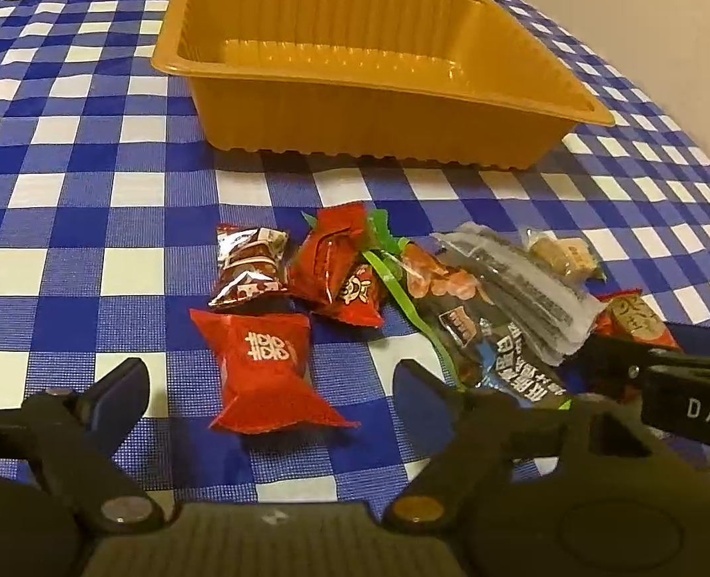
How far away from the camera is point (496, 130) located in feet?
0.90

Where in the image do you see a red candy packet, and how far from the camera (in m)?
(266, 378), 0.150 m

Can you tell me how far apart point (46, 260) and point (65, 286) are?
0.02m

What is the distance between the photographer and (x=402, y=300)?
210mm

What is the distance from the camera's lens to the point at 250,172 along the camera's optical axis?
0.26m

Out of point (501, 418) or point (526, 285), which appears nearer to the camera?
point (501, 418)

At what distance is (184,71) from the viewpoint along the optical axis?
19.6cm

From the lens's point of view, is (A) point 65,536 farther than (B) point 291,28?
No

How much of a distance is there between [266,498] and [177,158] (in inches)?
7.33

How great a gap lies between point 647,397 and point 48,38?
1.489 feet

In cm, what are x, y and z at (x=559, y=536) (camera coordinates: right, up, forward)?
(2.8, -3.3, 5.6)

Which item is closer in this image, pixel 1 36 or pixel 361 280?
pixel 361 280

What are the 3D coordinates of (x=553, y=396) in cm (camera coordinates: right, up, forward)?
(7.9, -4.3, 18.2)

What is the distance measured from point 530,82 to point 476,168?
3.63 inches

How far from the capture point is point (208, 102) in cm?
22.8

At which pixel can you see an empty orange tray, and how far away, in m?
(353, 87), 0.230 m

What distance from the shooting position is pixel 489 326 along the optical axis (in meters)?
0.19

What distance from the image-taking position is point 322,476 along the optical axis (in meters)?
0.16

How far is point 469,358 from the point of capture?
19.4 centimetres
